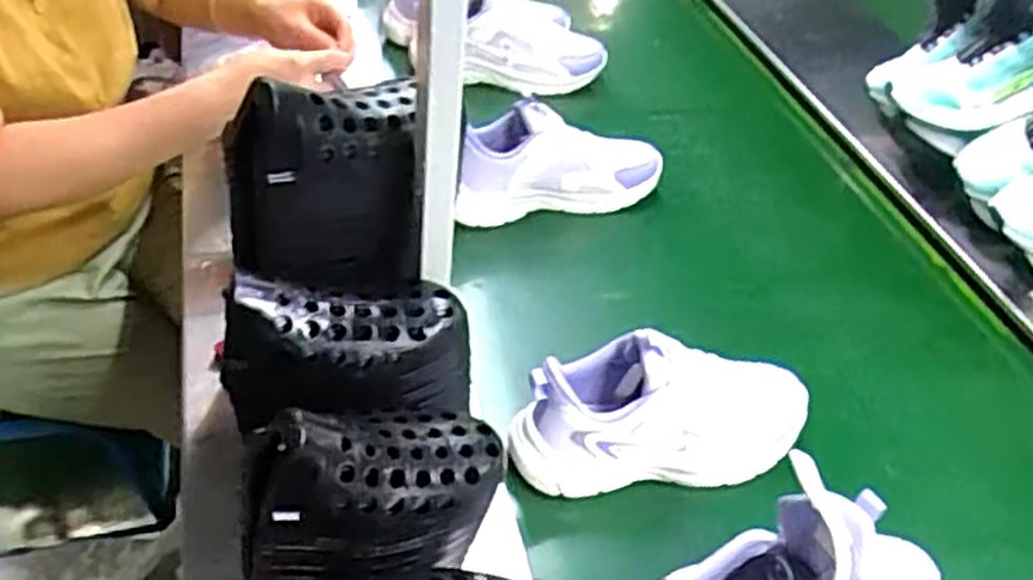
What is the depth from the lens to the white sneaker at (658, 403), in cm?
72.2
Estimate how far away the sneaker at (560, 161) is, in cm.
96.0
